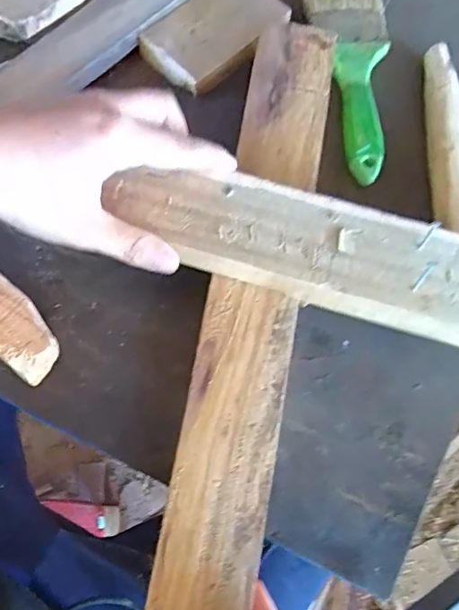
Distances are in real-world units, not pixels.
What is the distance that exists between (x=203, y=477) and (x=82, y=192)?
0.181 metres

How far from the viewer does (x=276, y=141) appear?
407 mm

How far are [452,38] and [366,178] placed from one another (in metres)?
0.171

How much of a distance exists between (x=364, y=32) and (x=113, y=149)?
11.29 inches

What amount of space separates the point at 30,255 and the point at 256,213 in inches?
6.62

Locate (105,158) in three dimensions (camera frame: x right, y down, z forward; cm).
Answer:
(-7.3, -8.0, 30.5)

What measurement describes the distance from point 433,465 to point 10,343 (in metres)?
0.288

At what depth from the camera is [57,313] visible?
35.5cm

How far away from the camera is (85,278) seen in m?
0.374

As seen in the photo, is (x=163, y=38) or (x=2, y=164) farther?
(x=163, y=38)

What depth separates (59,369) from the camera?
1.092 feet

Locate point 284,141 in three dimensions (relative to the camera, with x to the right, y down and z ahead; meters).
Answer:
(0.035, -0.111, 0.408)

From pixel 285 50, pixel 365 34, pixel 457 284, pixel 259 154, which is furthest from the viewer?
pixel 365 34

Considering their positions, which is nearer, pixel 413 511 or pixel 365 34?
pixel 413 511

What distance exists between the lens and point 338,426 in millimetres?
339

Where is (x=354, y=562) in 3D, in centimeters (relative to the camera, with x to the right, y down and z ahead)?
(7.8, 16.0, 29.7)

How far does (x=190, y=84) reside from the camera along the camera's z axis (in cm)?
45.6

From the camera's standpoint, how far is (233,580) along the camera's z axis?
0.261 meters

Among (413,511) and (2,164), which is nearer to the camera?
(2,164)

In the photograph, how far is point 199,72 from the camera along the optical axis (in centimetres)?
45.7

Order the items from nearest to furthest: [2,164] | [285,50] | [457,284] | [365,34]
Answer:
[2,164]
[457,284]
[285,50]
[365,34]

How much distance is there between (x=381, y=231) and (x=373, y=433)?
130 millimetres

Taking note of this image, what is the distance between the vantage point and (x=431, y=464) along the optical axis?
1.086 ft
